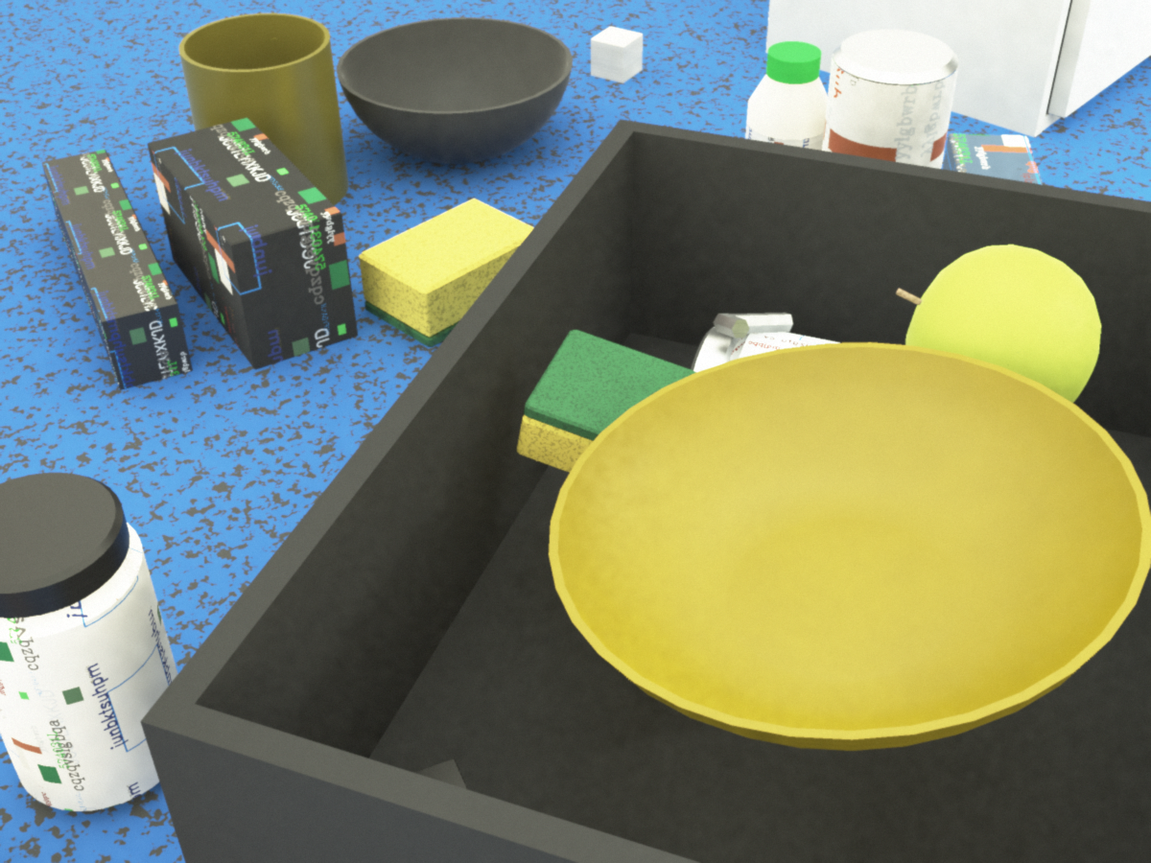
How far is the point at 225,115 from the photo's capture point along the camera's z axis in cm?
79.0

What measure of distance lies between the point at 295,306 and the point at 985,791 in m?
0.409

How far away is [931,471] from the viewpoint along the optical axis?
0.493 metres

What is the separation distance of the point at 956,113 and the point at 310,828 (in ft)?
2.412

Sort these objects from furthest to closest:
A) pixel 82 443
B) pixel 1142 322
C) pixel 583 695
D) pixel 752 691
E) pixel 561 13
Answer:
pixel 561 13, pixel 82 443, pixel 1142 322, pixel 583 695, pixel 752 691

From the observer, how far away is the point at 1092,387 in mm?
651

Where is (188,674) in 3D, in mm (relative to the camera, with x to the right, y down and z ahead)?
(-110, 69, 389)

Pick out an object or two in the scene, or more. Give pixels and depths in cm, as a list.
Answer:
- box [255, 241]: 67.1 cm

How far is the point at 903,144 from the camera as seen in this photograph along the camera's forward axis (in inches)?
28.45

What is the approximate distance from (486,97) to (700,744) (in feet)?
1.858

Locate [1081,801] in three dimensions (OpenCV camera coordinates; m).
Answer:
(0.182, 0.133, 0.492)

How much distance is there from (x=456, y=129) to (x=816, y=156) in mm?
277

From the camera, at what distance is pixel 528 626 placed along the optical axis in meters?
0.562

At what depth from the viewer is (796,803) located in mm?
493

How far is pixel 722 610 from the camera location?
465 millimetres

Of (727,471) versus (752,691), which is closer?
(752,691)

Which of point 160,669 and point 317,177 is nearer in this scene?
point 160,669

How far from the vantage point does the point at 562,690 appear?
1.756ft
